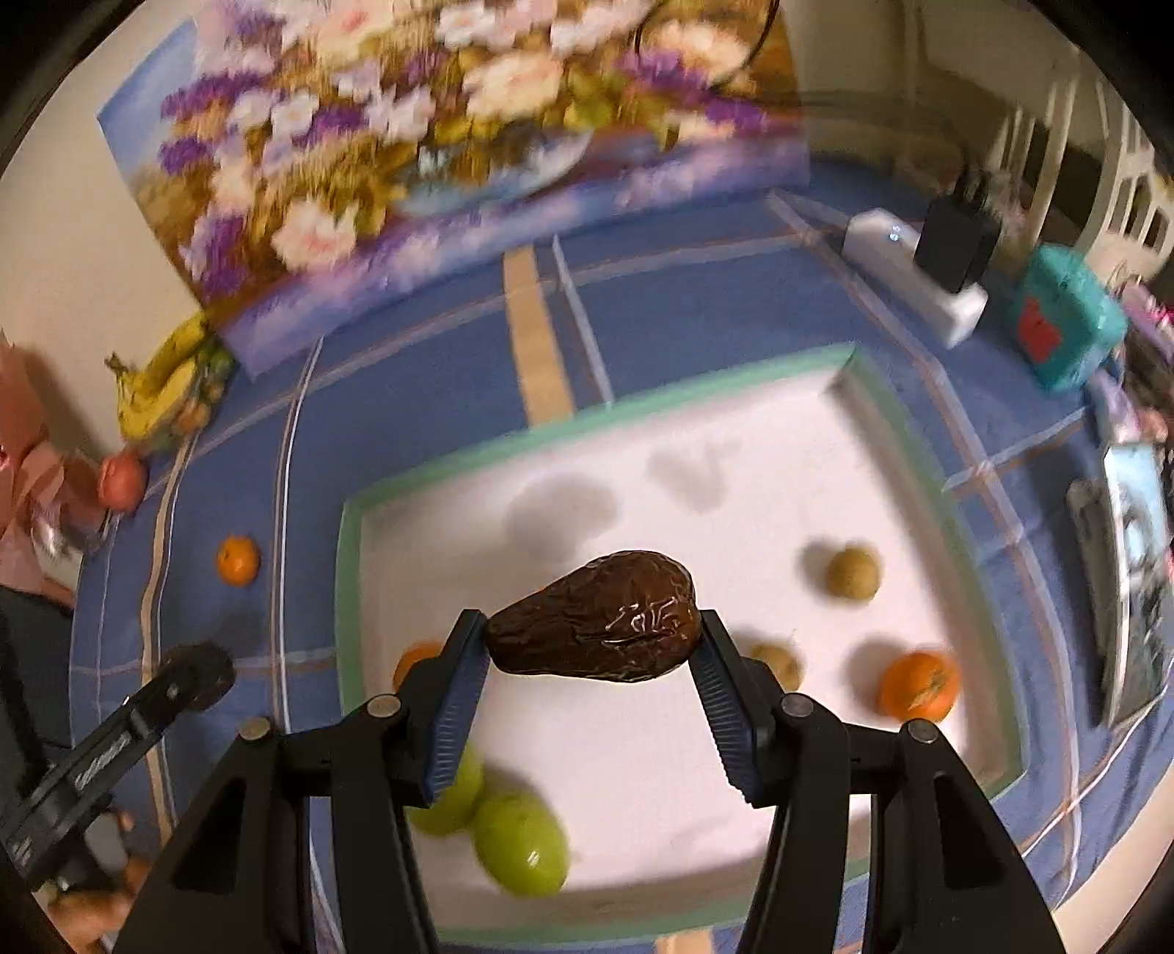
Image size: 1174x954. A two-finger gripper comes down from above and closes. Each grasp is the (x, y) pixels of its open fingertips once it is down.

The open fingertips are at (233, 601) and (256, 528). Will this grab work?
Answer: Yes

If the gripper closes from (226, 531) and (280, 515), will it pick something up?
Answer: No

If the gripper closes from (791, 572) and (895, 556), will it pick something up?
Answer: Yes

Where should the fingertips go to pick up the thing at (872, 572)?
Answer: [[820, 539], [878, 621]]

